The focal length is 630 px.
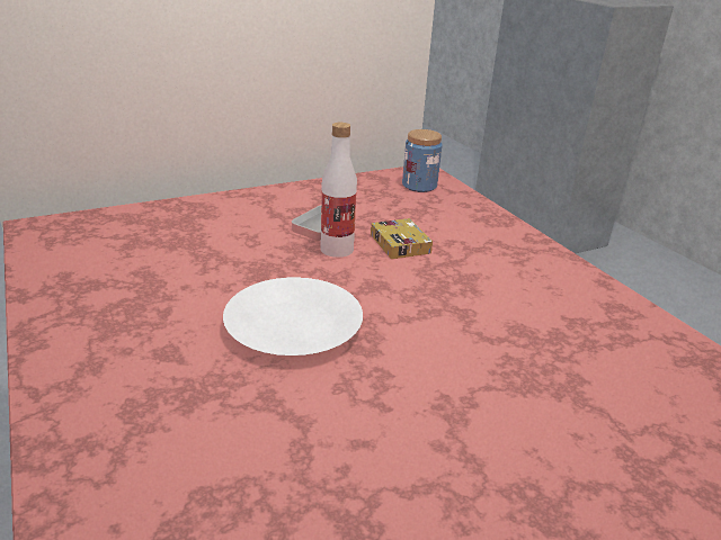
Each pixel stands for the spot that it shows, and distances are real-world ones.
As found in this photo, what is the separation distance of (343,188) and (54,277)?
0.49 meters

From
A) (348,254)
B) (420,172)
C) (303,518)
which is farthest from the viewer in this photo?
(420,172)

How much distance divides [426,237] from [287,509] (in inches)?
24.17

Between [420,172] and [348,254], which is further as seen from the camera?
[420,172]

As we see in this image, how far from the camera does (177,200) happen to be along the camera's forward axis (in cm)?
129.9

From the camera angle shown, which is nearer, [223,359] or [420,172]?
[223,359]

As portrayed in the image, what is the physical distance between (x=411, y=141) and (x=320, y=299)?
1.704 ft

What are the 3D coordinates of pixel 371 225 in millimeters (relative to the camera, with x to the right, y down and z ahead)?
(20, -84, 1194)

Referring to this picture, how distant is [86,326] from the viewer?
908mm

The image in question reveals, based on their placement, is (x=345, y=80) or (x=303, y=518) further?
(x=345, y=80)

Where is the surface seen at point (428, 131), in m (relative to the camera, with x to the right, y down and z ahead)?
(0.150, -0.305, 1.389)

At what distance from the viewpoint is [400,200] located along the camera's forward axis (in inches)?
53.33

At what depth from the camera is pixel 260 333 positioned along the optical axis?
2.979 feet

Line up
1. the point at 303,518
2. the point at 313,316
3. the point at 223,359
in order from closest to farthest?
the point at 303,518
the point at 223,359
the point at 313,316

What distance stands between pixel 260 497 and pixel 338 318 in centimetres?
33.4

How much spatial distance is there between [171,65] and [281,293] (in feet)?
1.89

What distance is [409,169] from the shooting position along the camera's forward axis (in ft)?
4.53

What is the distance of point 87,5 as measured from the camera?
114.6 centimetres

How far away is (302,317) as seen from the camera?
948 millimetres

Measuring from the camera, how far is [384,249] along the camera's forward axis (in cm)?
114.7

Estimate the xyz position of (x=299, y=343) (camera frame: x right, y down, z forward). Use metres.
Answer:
(-0.087, 0.104, 0.892)

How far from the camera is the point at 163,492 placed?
66.4 cm

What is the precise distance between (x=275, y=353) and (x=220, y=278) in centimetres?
25.4
